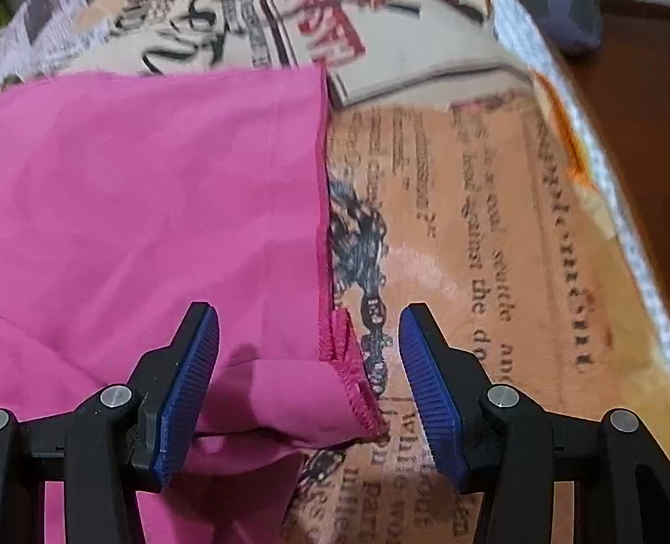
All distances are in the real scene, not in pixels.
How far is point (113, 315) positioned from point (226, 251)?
0.053 metres

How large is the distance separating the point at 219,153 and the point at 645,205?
0.978 m

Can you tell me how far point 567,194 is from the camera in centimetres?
19.3

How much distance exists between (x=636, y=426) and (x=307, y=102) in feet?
0.688

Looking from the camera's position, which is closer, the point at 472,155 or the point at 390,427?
the point at 390,427

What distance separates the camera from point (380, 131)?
0.682 feet

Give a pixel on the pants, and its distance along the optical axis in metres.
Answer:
(97, 181), 0.188 metres

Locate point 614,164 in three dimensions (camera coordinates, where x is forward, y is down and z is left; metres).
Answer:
(0.362, -0.098, -0.292)

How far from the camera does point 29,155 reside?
7.51 inches

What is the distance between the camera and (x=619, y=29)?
109.8cm

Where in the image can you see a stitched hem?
(343, 360)

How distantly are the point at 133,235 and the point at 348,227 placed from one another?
9.5cm

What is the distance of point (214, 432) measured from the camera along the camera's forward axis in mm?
126

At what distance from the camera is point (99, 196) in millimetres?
184

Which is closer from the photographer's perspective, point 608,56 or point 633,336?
point 633,336

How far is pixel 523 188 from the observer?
0.615 ft

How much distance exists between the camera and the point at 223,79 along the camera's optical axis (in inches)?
9.19

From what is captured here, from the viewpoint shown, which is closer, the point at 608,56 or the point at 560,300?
the point at 560,300

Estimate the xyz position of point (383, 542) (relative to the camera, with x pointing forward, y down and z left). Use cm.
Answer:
(11.7, 8.8, -1.7)
